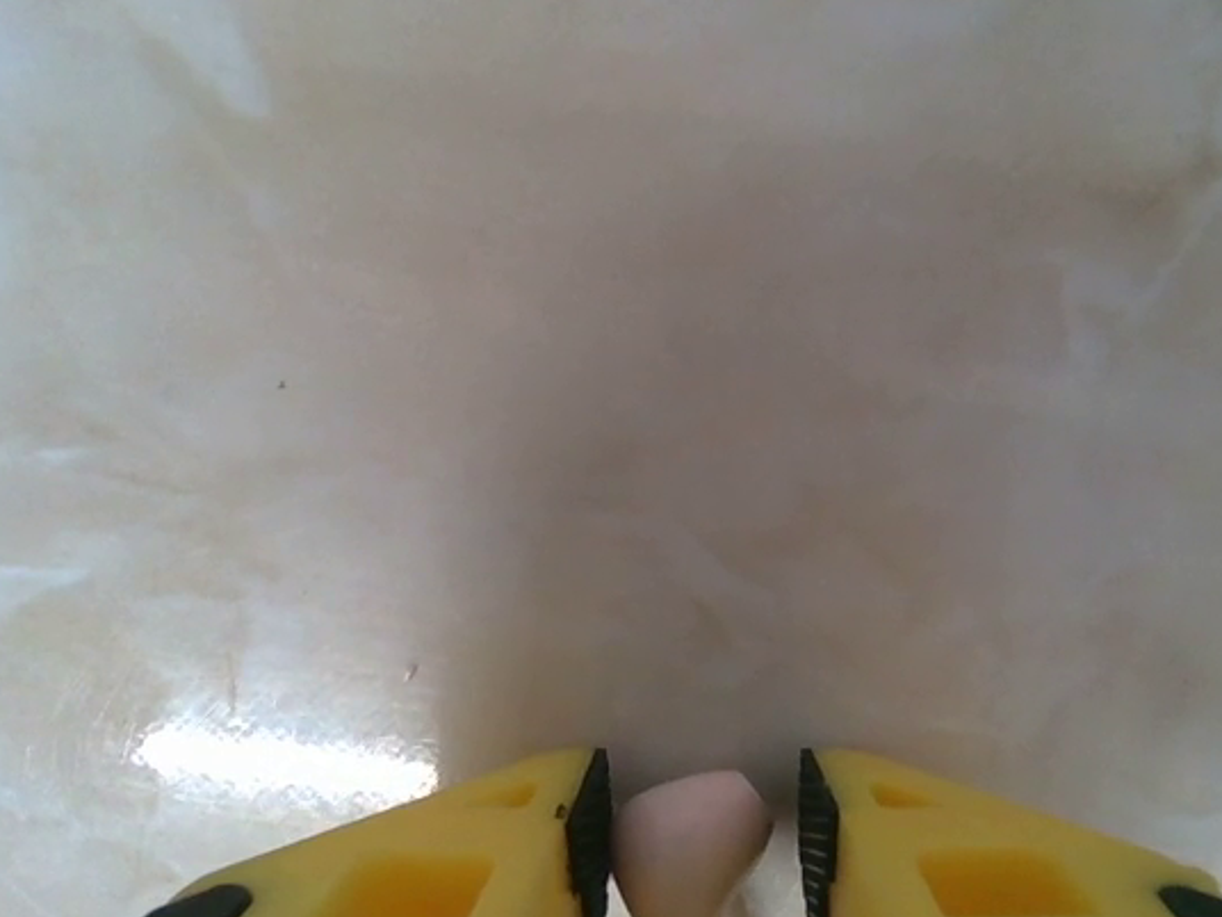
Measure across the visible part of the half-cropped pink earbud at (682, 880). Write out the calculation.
Physical size ≈ 1.3 cm
Opposite edges: (616, 880), (744, 880)
Apparent size = 744 - 616 = 128 px
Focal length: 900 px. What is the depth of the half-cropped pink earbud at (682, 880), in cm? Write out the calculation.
Depth = focal length * physical size / apparent size = 900 * 1.3 / 128 = 9.1 cm
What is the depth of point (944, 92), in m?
0.08
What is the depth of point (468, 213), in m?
0.08
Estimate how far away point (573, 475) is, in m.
0.09
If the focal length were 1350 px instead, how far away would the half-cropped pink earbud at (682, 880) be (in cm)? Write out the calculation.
Depth = focal length * physical size / apparent size = 1350 * 1.3 / 128 = 13.7 cm
